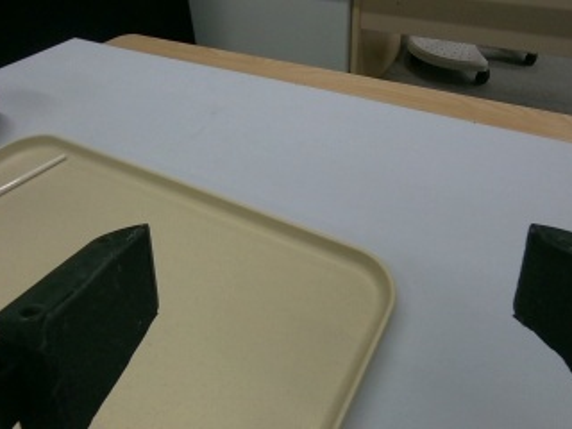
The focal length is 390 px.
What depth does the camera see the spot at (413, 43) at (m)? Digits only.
1.690

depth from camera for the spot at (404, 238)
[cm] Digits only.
26.7

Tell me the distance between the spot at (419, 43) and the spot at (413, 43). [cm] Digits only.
2.3

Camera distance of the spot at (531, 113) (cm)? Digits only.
40.0

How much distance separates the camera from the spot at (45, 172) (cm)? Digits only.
34.9

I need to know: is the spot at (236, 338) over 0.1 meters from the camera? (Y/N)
Y

